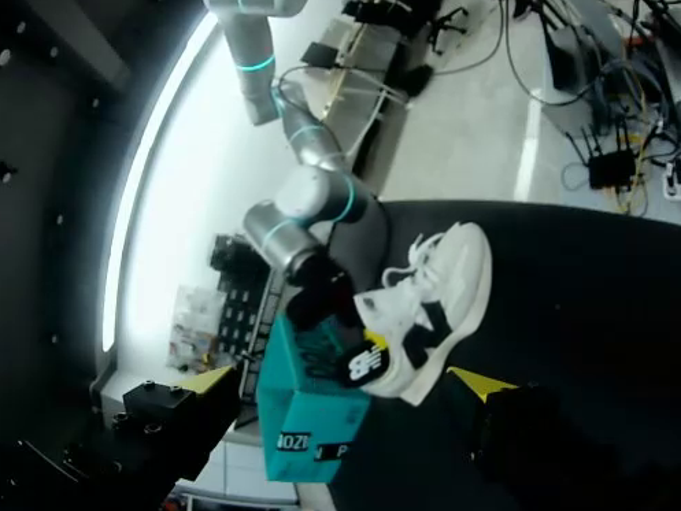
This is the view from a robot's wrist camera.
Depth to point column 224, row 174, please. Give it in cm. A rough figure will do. ~292 cm.
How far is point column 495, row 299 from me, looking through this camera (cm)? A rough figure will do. ~33 cm.
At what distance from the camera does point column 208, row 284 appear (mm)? ~3070 mm.
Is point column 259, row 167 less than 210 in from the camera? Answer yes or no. Yes.
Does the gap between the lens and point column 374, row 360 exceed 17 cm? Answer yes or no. Yes.
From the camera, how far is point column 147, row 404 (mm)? ~62 mm.
